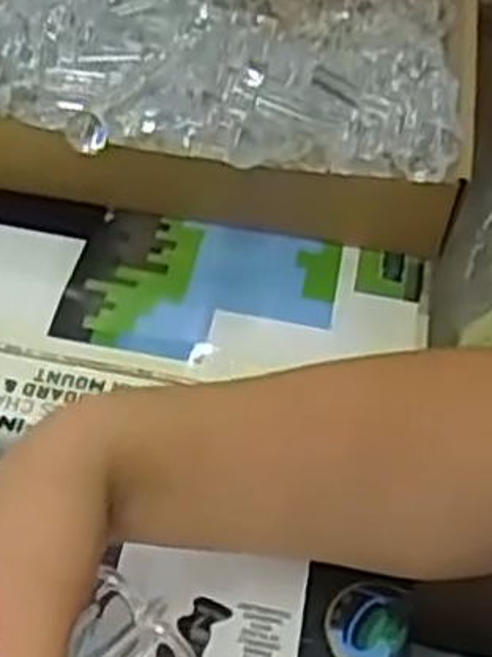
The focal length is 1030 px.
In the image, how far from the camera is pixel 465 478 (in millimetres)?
405

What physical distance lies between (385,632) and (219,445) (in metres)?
0.11

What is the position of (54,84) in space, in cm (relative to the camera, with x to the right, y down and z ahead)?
(-10.3, -13.2, 54.7)

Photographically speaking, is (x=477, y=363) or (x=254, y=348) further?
(x=254, y=348)

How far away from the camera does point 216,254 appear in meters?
0.55

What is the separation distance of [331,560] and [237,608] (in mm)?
44

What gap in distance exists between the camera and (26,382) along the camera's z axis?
0.48 meters

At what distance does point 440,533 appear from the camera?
0.41 m

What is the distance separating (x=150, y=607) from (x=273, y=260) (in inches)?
10.28

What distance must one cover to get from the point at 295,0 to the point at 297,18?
0.02 m

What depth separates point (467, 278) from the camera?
0.83 m

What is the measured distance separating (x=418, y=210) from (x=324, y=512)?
0.19 meters

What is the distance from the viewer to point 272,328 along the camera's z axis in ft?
1.68

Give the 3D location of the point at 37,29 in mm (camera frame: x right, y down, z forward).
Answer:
(-112, -161, 542)

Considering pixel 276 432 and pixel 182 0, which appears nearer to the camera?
pixel 276 432

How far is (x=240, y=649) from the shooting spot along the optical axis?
403mm

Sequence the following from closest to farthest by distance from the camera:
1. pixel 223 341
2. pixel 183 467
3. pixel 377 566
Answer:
pixel 183 467 < pixel 377 566 < pixel 223 341

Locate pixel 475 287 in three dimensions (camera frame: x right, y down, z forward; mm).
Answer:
(184, -33, 840)

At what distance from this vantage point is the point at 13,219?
549 mm

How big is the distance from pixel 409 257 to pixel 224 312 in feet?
0.36

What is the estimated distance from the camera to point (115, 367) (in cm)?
49.0

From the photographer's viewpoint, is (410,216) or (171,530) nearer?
(171,530)

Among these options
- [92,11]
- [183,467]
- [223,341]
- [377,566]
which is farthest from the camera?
[92,11]
